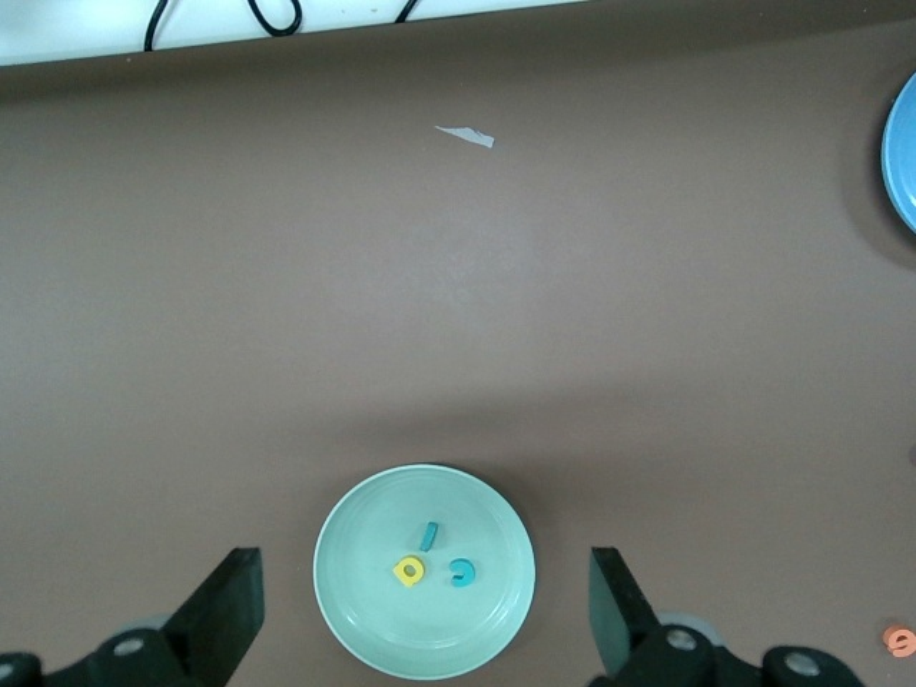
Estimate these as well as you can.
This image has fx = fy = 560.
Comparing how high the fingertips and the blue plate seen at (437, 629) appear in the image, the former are higher.
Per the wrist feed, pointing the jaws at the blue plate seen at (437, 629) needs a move down.
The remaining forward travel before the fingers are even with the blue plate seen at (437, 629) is 0.33 m.
